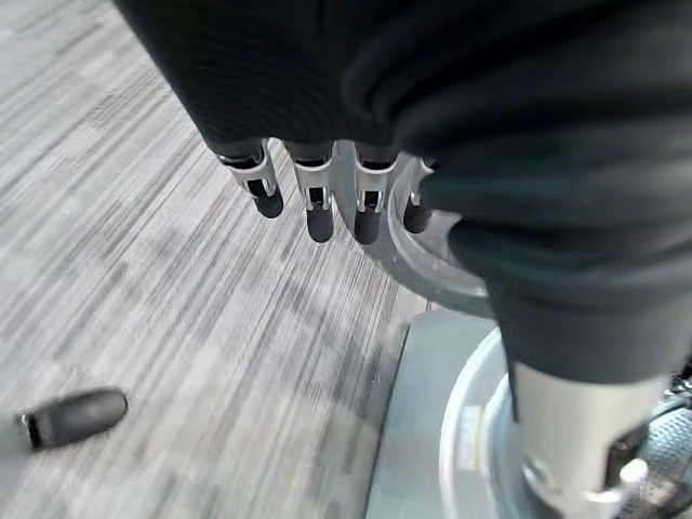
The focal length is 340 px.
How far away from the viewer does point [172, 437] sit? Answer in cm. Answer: Around 51.9 centimeters.
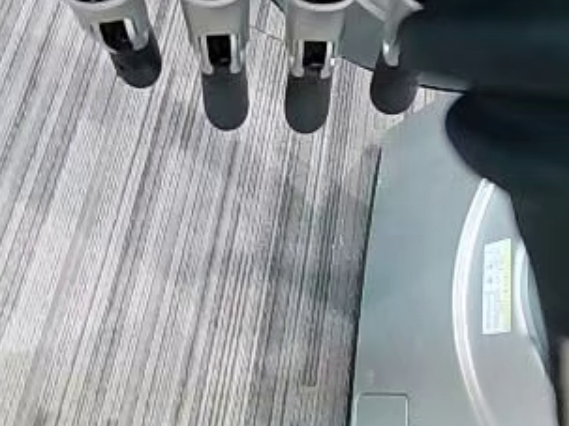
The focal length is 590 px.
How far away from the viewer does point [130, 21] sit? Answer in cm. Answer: Around 15.0 centimeters.
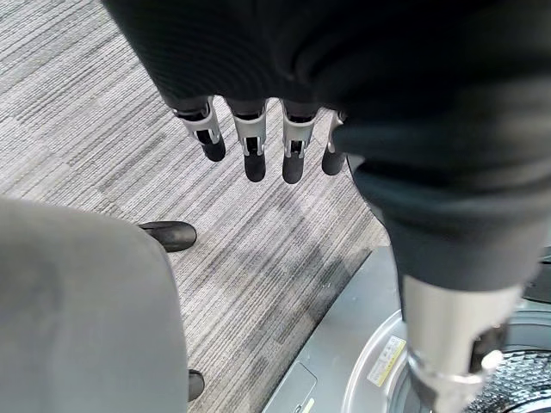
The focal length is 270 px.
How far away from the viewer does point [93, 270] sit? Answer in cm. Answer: Around 17.0 centimeters.
